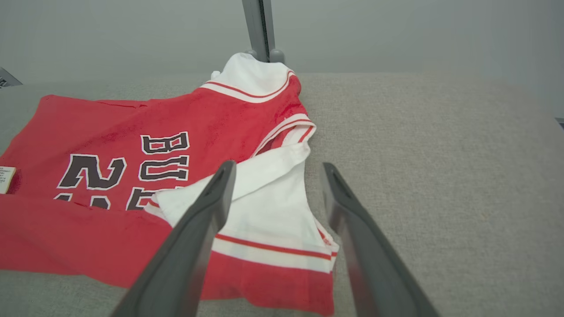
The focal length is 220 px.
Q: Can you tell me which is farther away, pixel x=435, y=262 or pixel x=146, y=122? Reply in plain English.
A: The farther one is pixel x=146, y=122.
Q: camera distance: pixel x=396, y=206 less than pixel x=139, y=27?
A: Yes.
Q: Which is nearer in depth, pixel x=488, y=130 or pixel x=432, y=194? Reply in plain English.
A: Pixel x=432, y=194 sits closer.
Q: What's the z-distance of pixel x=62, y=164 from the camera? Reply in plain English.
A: Looks like 240 millimeters.
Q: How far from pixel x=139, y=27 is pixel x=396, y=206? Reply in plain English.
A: I'd say 700 millimeters.
